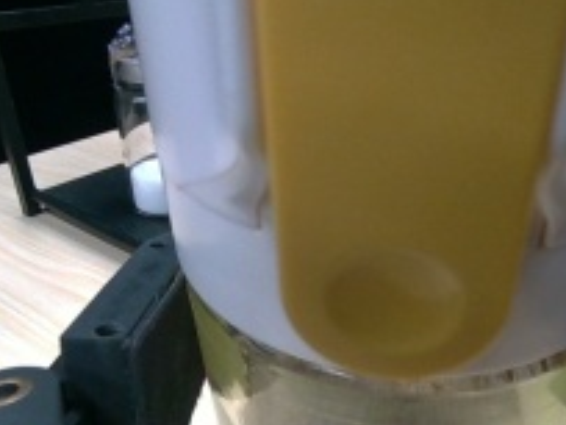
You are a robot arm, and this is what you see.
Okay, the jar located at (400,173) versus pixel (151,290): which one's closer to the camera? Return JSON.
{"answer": "jar located at (400,173)"}
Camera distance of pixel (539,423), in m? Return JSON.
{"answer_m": 0.06}
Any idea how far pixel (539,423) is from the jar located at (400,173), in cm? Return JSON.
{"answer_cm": 3}
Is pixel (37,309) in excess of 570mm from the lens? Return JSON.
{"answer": false}
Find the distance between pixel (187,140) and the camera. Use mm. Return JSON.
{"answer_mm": 51}
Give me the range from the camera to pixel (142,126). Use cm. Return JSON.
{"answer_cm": 39}
